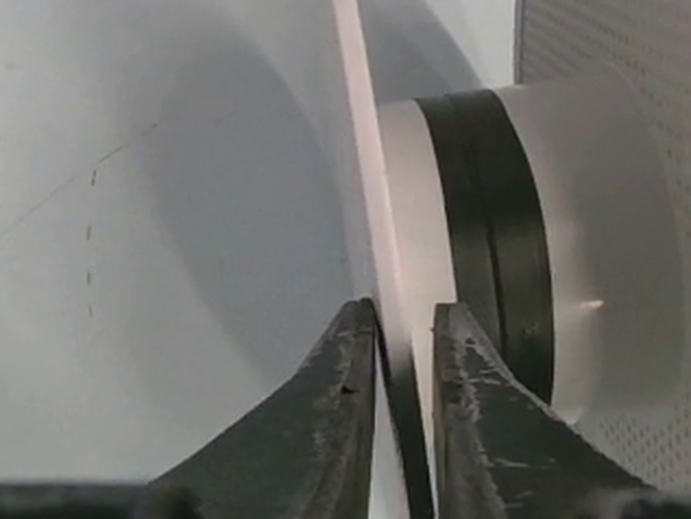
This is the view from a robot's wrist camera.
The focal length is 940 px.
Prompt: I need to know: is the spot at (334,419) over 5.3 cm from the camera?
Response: Yep.

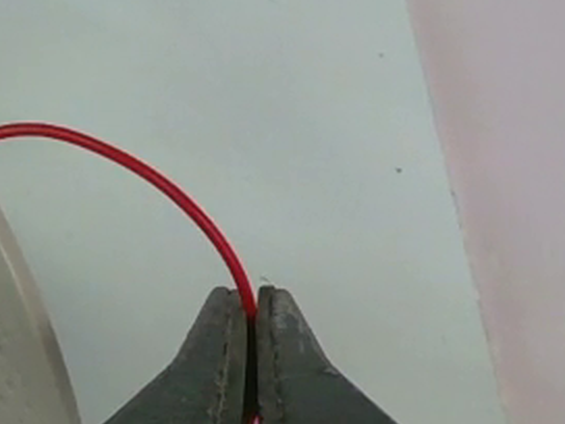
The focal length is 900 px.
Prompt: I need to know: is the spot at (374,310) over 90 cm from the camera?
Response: Nope.

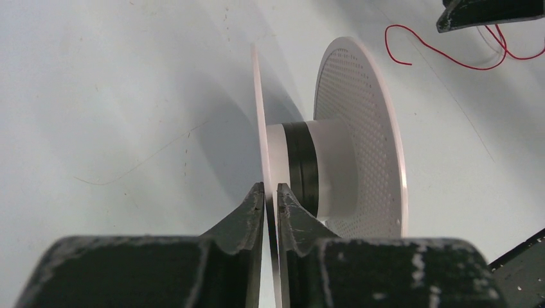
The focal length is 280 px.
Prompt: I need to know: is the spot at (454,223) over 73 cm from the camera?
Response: Nope.

